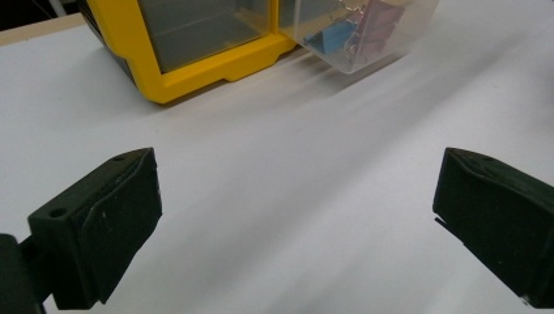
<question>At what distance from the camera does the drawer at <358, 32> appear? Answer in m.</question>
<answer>0.208 m</answer>
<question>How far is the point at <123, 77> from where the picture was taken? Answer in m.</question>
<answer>0.256 m</answer>
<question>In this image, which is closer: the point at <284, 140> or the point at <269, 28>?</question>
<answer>The point at <284, 140></answer>
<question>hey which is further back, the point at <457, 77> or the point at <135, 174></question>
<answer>The point at <457, 77></answer>
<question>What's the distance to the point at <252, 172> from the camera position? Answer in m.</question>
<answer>0.187 m</answer>
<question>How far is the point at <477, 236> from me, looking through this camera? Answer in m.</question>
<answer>0.075 m</answer>
